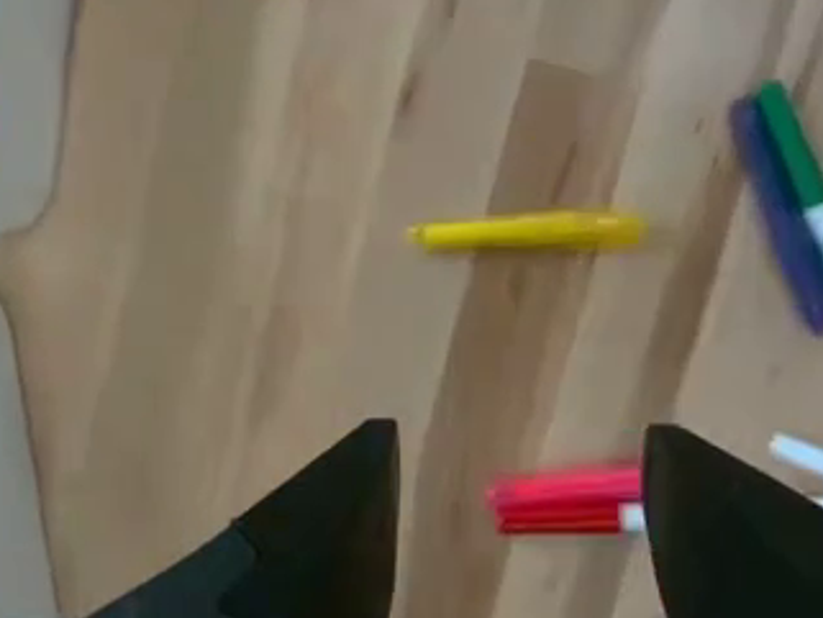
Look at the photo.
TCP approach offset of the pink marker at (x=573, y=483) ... 0.174 m
